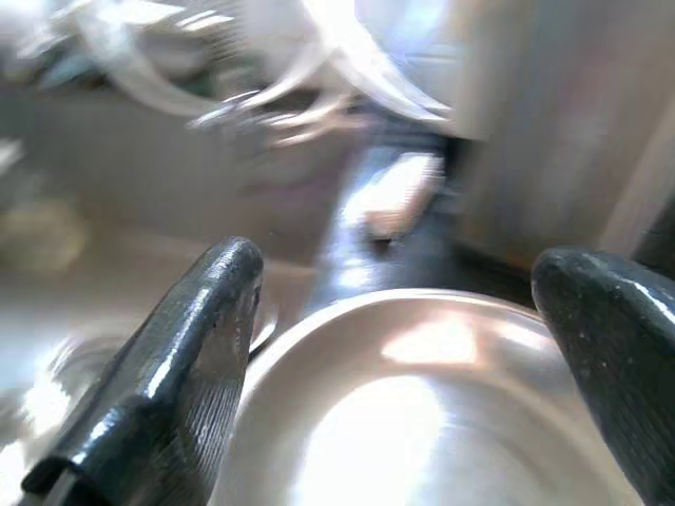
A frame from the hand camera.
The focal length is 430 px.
The z-distance from the camera to pixel [340, 36] is 35.0 cm.
The photo places pixel [261, 427] at a depth of 16.1 cm.
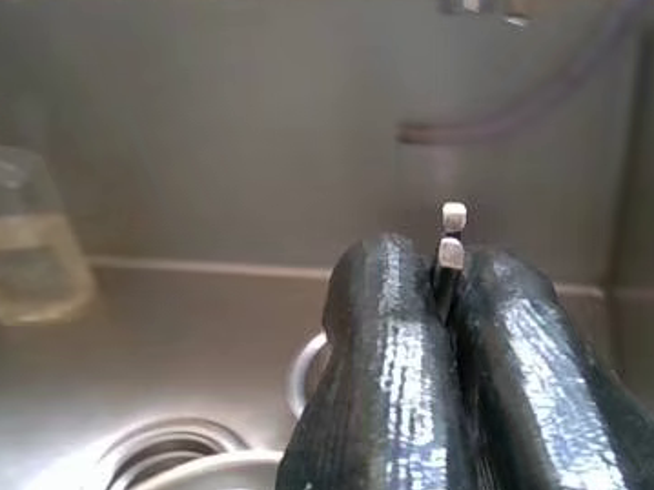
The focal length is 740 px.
The z-distance from the camera to pixel [19, 153] is 51.5 cm.
The photo places pixel [458, 193] at a depth of 49.5 cm.
